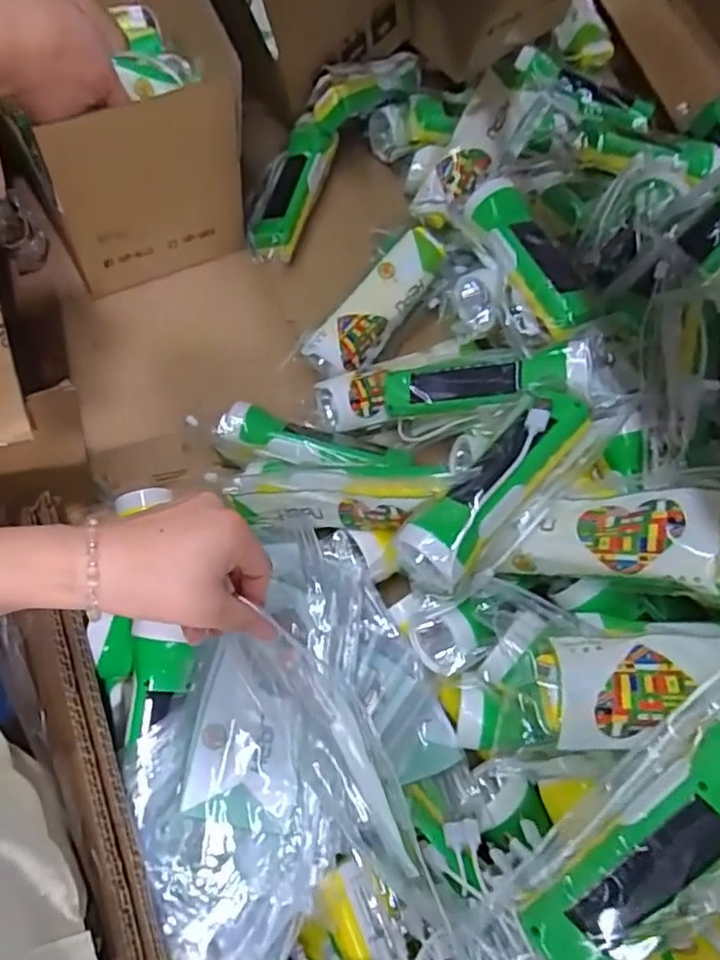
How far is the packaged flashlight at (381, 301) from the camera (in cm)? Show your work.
Edge pixels: (439, 240), (318, 373)
Actual size ≈ 17.5 cm
Size in pixels = √((439 - 318)² + (373 - 240)²) = 180 px
Focal length ≈ 640 px
Distance = focal length · actual size / size in pixels = 640 · 17.5 / 180 = 62.2 cm
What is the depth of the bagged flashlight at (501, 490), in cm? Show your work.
Edge pixels: (567, 393), (410, 579)
Actual size ≈ 17.6 cm
Size in pixels = √((567 - 410)² + (579 - 393)²) = 243 px
Distance = focal length · actual size / size in pixels = 640 · 17.6 / 243 = 46.4 cm
